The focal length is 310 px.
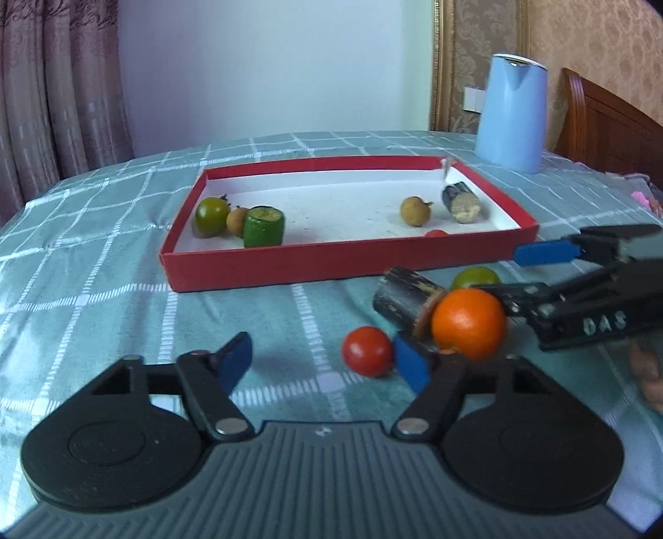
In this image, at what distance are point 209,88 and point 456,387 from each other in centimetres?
123.5

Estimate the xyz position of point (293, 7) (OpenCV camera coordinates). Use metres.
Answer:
(-0.105, -0.909, 0.819)

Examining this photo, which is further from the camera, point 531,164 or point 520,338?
point 531,164

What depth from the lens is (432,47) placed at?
824 mm

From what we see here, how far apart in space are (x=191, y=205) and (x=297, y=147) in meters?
0.31

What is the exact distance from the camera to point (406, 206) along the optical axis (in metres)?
0.28

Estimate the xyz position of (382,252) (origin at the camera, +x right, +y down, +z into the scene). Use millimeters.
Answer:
(41, -7, 211)

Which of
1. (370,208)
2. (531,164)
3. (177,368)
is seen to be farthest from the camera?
(531,164)

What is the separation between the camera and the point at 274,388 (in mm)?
148

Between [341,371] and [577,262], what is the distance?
0.887 ft

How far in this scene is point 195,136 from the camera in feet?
3.56

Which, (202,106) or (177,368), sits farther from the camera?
(202,106)

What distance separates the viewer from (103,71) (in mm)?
802

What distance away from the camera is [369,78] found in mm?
982

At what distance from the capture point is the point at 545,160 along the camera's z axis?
1.994 ft

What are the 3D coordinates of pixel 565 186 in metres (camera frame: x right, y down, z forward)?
(0.462, -0.146, 0.442)

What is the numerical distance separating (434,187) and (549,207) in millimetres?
181

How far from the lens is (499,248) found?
0.23 meters

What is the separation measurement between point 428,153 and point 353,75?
0.67 metres

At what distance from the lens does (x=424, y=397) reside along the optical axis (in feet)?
0.23

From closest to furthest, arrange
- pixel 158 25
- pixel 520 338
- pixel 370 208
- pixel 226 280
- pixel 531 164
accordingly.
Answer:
pixel 520 338 → pixel 226 280 → pixel 370 208 → pixel 531 164 → pixel 158 25

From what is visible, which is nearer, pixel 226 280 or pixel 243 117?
pixel 226 280

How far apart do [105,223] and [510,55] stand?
2.316 feet
